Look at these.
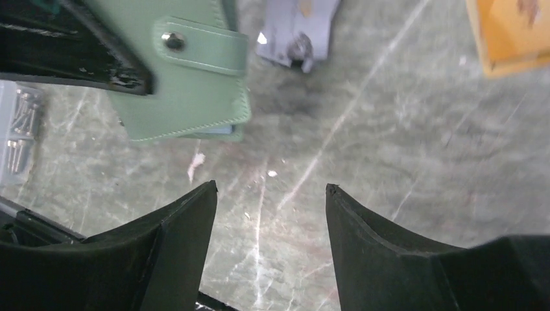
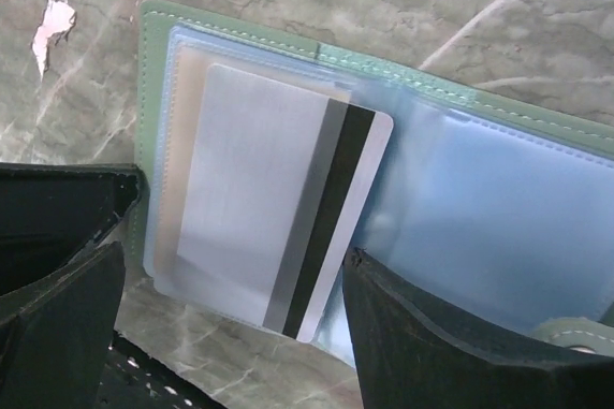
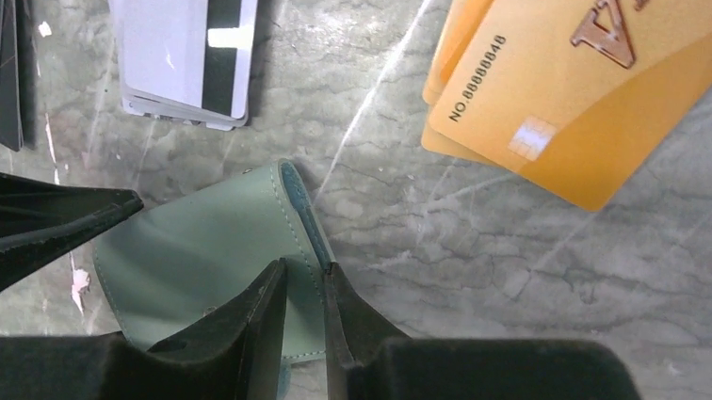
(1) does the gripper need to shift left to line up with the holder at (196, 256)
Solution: Yes
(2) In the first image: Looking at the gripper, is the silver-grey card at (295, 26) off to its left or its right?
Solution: My answer: right.
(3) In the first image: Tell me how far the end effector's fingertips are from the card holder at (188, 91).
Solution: Looks like 71 millimeters.
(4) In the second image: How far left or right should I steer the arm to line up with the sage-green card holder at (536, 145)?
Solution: 81 millimeters to the right, more or less.
